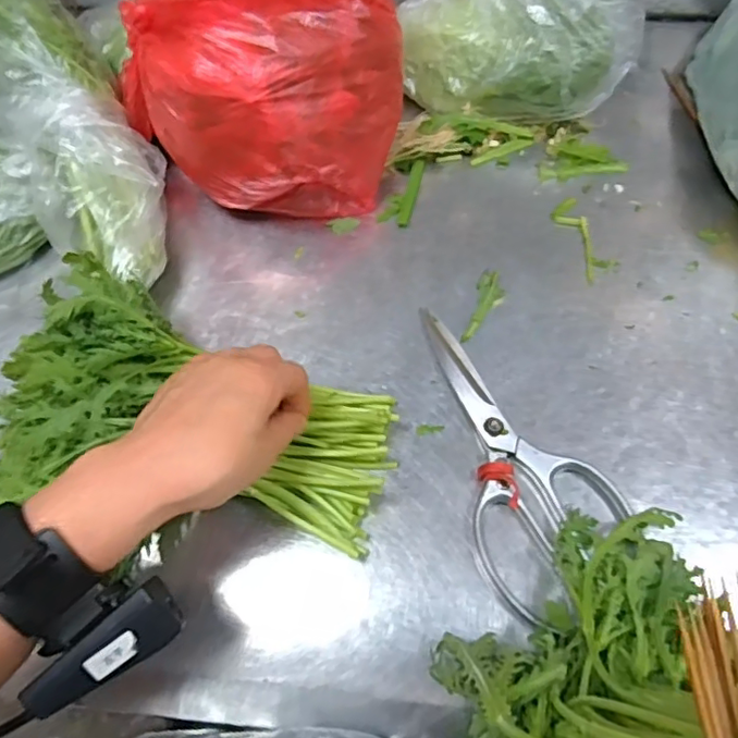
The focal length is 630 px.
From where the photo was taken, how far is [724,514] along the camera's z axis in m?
0.395

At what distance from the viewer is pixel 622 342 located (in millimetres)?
450

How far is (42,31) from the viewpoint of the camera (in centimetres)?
44.3

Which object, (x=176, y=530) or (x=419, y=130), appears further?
(x=419, y=130)

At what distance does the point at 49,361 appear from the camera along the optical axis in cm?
36.3

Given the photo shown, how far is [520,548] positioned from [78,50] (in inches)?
18.38

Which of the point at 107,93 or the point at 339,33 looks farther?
the point at 107,93

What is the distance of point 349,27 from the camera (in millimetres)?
416

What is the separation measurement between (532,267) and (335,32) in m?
0.219

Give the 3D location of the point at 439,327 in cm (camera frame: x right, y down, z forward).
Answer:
(5.1, -3.1, 45.6)

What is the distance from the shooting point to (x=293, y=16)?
1.308ft

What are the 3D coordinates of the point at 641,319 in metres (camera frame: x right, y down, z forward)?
(0.196, -0.036, 0.455)

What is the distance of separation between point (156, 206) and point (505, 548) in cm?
33.6

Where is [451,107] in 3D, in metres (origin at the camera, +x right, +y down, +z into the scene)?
(0.067, -0.215, 0.507)

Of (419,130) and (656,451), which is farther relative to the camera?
(419,130)

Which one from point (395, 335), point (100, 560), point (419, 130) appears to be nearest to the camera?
point (100, 560)

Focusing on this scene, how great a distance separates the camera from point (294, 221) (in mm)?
503

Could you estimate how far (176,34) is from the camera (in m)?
0.400

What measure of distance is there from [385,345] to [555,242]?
15.8 cm

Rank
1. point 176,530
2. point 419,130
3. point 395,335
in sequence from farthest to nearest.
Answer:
point 419,130 > point 395,335 > point 176,530

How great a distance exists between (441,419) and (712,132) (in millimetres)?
309

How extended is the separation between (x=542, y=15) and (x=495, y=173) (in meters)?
0.118

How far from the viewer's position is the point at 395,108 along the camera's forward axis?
46.4 cm
